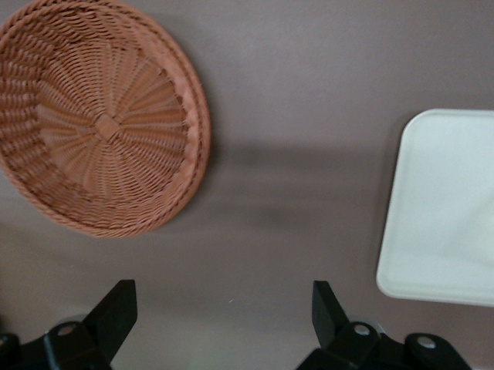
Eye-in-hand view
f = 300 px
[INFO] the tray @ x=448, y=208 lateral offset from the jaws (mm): right by 278
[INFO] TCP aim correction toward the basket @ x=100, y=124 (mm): left by 188 and up by 98
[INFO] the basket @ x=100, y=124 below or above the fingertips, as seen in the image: above
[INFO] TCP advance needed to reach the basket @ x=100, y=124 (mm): 262
